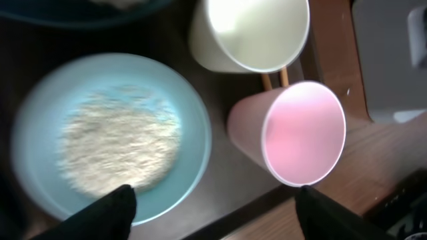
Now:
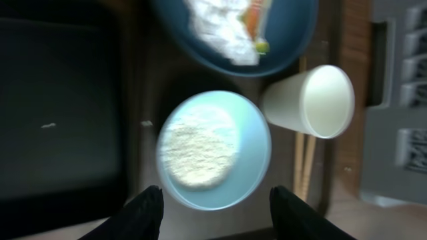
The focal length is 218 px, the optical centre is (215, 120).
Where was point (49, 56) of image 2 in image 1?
out of view
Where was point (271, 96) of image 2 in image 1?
[195, 33]
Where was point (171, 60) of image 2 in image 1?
[24, 35]
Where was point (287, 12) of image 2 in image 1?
out of view
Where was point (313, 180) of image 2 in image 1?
hidden
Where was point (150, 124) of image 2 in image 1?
hidden
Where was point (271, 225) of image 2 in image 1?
[263, 193]
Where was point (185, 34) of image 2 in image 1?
out of view
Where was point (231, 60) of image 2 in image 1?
[104, 1]
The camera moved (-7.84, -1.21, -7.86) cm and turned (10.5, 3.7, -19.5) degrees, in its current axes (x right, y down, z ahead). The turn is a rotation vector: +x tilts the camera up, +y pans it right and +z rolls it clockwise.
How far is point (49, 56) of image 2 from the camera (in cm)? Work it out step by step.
In image 1: out of view, so can't triangulate
Depth by eye: about 19.5 cm
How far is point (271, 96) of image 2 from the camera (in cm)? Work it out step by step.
In image 1: (195, 33)
Lens distortion: small
Without the rotation = (195, 33) rotated by (-10.5, -3.7, 19.5) degrees = (205, 72)
Parallax in x = 205 - 271 = -66 px
Pixels from centre = 205 - 215 = -10 px
Depth = (focal length * move right - pixels from centre * move ahead) / parallax = (218 * (-7.84) - (-10) * (-7.86)) / (-66) = (-1709.12 - 78.6) / (-66) = -1787.72 / (-66) = 27.1 cm
